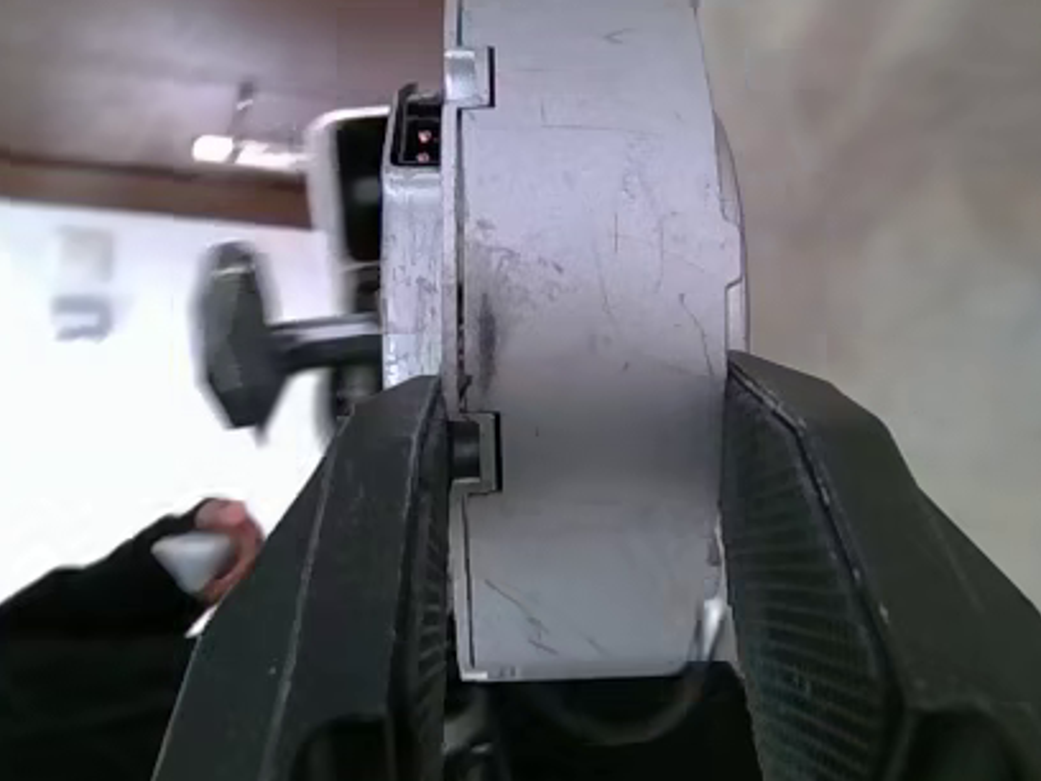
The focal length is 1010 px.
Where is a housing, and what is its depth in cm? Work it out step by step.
Pixel: (590, 269)
Opposite edges: (445, 313), (741, 313)
Span in pixels = 741 - 445 = 296 px
Actual span ≈ 2.9 cm
Depth = focal length × actual span / span in pixels = 1010 × 2.9 / 296 = 9.9 cm
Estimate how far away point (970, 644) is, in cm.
6.3
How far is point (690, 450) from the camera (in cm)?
9.8
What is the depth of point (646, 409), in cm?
9.7
